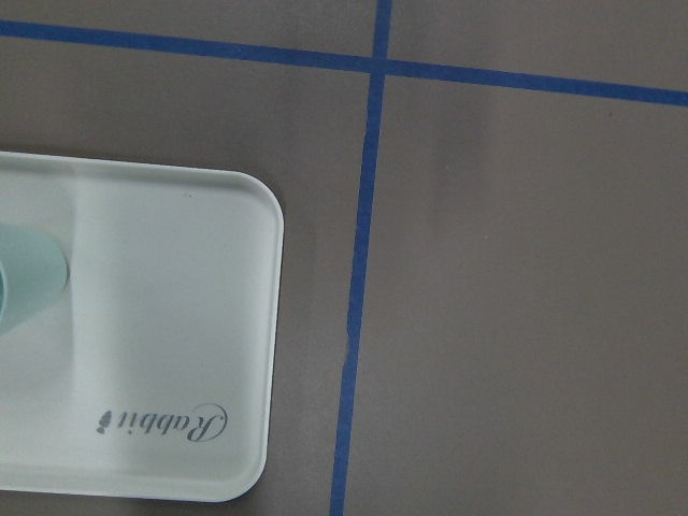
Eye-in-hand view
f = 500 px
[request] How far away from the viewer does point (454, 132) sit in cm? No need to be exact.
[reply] Point (454, 132) sits about 34 centimeters away.
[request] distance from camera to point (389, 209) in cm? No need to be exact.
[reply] 34 centimeters.
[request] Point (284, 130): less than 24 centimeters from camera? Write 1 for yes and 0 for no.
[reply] 0
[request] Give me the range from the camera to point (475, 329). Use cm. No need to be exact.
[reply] Depth: 35 centimeters.
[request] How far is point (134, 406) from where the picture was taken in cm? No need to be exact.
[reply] Looks like 34 centimeters.
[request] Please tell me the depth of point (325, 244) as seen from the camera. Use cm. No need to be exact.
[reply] 34 centimeters from the camera.
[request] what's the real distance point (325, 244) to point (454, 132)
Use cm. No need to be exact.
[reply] ~12 centimeters
